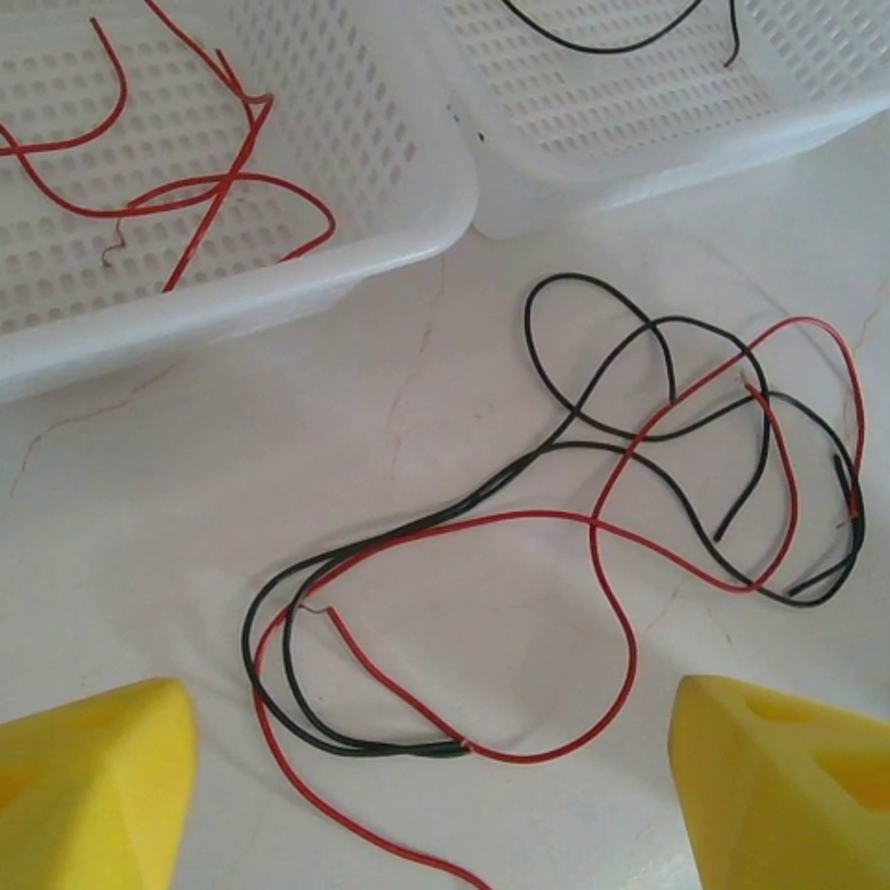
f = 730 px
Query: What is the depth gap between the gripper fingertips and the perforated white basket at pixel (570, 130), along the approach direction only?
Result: Approx. 41 centimetres.
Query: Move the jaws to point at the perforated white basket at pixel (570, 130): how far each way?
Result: Right: 9 centimetres and up: 5 centimetres.
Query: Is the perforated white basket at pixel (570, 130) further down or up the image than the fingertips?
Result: Up.
